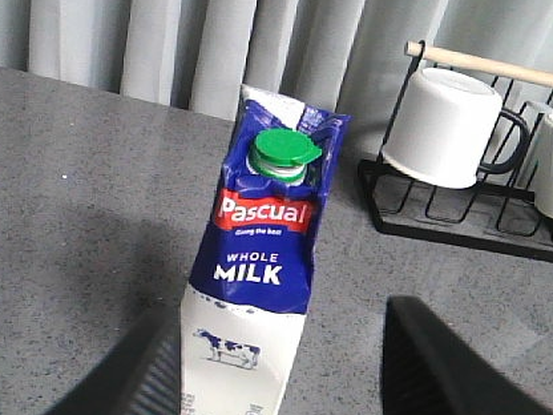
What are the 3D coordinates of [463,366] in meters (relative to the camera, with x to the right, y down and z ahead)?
(0.026, 0.022, 0.090)

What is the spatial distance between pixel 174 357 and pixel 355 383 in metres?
0.38

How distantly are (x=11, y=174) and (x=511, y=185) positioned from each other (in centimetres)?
53.0

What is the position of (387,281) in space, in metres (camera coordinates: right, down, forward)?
(0.098, 0.065, 0.577)

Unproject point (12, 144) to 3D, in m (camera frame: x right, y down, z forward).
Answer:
(-0.245, -0.059, 0.617)

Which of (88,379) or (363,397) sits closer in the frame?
(88,379)

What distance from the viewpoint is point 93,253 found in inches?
20.37

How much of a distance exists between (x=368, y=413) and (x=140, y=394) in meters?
0.39

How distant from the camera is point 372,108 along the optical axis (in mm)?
764

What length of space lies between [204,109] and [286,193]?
1.496 feet

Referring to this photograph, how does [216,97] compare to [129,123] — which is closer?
[129,123]

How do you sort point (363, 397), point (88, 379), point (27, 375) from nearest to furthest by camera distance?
point (88, 379), point (27, 375), point (363, 397)

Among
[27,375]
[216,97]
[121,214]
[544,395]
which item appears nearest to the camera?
[27,375]

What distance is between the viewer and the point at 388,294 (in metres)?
0.56

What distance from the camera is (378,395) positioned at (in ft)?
1.52

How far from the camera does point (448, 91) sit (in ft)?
1.82

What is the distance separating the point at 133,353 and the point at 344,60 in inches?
26.74

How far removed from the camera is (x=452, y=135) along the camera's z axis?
0.57 metres

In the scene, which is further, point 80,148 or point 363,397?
point 80,148

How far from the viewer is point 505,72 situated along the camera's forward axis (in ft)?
2.01

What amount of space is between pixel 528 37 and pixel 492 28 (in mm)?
42

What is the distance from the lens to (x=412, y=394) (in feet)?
0.32

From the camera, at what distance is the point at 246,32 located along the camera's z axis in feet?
2.35
